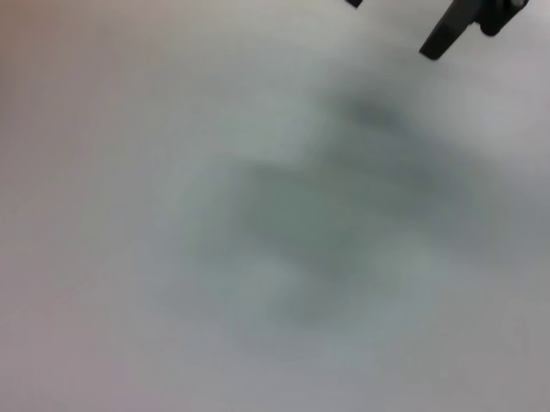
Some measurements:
**Nearer to camera: the point at [240, 44], or the point at [174, 330]?**
point at [174, 330]

**Say whether the point at [354, 112] sits closer to the lens than the point at [254, 293] does.**
no

**What's the range from the camera to the point at [498, 105] (cm)? Just the number.**
35.8

**Need depth of the point at [14, 354] from the camera. Answer in cm. Just the number.**
23.3

**How far off is the point at [498, 105] from the point at [354, 112] (cm)? Just the number.**
10.5

